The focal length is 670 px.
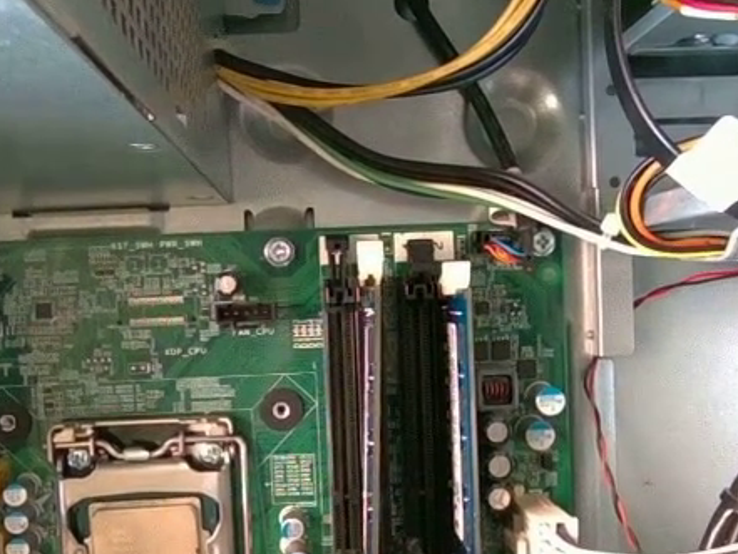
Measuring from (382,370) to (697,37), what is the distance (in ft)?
0.41

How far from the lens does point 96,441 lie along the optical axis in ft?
0.57

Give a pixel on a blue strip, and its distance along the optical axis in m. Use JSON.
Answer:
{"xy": [467, 410], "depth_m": 0.154}

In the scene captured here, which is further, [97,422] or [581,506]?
[581,506]

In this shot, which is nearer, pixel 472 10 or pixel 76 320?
pixel 76 320

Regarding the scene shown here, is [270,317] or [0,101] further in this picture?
[270,317]

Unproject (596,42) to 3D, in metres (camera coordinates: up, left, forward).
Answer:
(0.067, -0.065, 0.198)

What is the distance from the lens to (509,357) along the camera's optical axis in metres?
0.18

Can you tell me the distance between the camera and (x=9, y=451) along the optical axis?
0.17m

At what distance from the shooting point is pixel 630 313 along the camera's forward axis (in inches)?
7.71

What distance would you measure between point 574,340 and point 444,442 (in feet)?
0.17

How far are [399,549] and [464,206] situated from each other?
3.78 inches

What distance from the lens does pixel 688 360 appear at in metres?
0.21

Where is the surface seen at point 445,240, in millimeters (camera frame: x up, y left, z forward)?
(10, -21, 185)

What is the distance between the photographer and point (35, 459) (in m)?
0.17

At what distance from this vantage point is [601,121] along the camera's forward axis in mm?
198

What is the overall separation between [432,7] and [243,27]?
0.06 meters

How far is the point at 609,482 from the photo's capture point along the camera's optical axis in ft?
0.63
